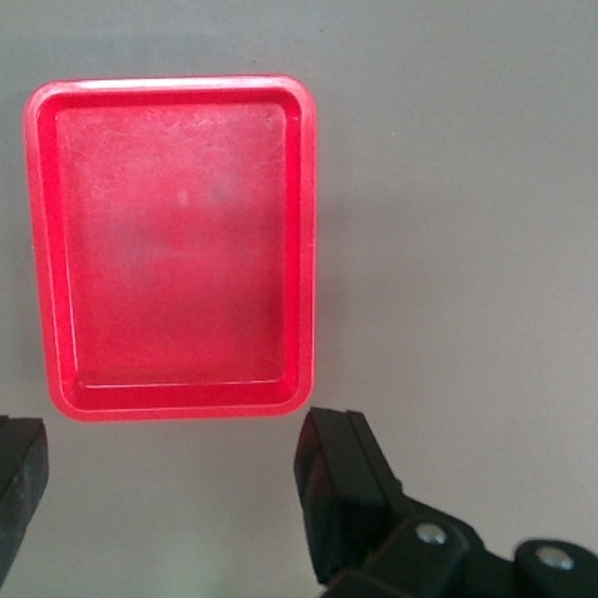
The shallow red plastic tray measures 26 cm across.
